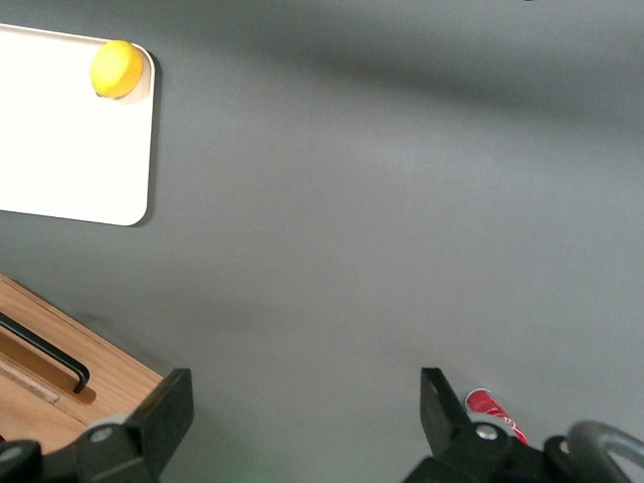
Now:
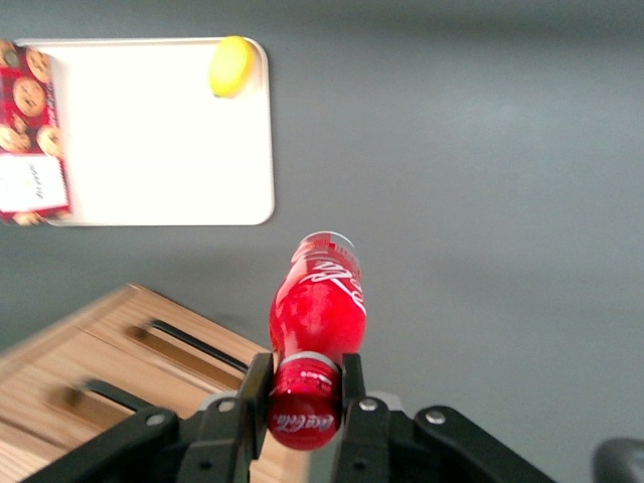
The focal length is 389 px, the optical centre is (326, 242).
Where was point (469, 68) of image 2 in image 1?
[348, 107]
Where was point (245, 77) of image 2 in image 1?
[129, 82]
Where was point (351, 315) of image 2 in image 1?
moved
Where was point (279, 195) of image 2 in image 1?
[155, 201]
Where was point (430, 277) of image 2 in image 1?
[296, 300]
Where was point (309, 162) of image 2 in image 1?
[188, 172]
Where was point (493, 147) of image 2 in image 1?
[365, 183]
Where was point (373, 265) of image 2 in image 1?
[242, 281]
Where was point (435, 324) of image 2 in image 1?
[298, 348]
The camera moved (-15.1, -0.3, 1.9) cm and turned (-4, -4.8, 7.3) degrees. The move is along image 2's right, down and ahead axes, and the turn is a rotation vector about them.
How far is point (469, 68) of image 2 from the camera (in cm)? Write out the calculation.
In image 1: (348, 107)
Lens distortion: small
Corrected for the turn = (348, 107) rotated by (4, 4.8, -7.3) degrees = (362, 71)
Disparity in x = 362 - 469 = -107 px
Pixels from centre = 362 - 326 = 36 px
Depth = (focal length * move right - pixels from centre * move ahead) / disparity = (389 * (-15.1) - 36 * 1.9) / (-107) = (-5873.9 - 68.4) / (-107) = -5942.3 / (-107) = 55.5 cm
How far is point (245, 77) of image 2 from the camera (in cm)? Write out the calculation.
In image 1: (129, 82)
Lens distortion: small
Corrected for the turn = (129, 82) rotated by (4, 4.8, -7.3) degrees = (143, 81)
Disparity in x = 143 - 245 = -102 px
Pixels from centre = 143 - 326 = -183 px
Depth = (focal length * move right - pixels from centre * move ahead) / disparity = (389 * (-15.1) - (-183) * 1.9) / (-102) = (-5873.9 - (-347.7)) / (-102) = -5526.2 / (-102) = 54.2 cm
